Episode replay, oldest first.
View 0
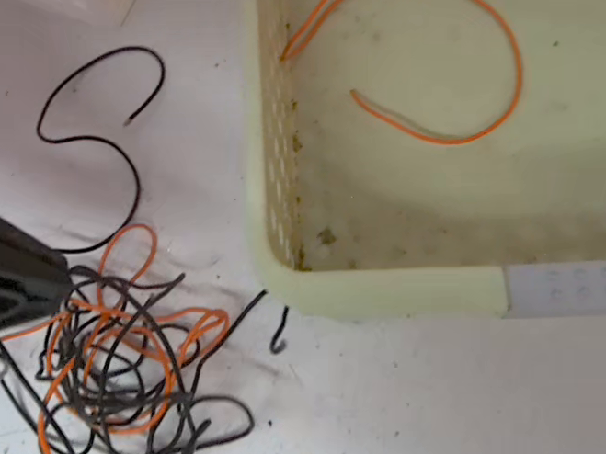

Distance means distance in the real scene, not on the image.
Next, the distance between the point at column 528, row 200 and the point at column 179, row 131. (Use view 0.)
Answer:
roughly 0.148 m
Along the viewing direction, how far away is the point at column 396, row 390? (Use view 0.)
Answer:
roughly 0.240 m
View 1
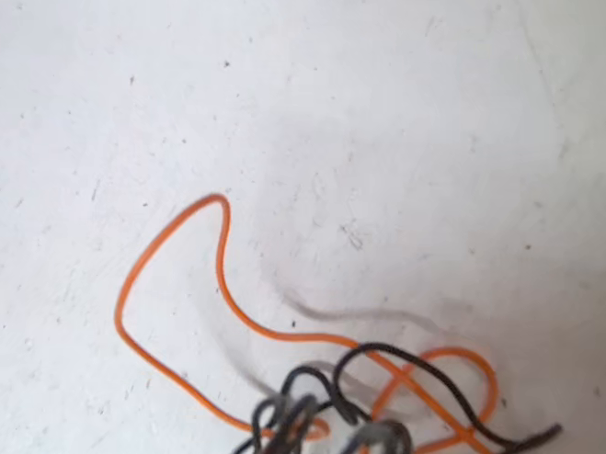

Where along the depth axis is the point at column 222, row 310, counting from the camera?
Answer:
roughly 0.172 m
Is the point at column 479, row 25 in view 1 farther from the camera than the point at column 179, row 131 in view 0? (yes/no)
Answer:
no
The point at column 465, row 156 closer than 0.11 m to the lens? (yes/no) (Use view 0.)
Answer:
no
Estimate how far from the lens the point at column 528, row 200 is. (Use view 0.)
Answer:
roughly 0.256 m
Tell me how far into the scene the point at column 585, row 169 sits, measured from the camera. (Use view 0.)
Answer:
roughly 0.258 m
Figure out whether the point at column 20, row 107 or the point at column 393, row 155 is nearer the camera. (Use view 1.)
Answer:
the point at column 393, row 155
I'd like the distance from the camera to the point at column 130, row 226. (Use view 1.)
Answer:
roughly 0.189 m
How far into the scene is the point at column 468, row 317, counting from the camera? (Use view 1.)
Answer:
roughly 0.150 m
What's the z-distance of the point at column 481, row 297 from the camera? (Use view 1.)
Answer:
roughly 0.150 m
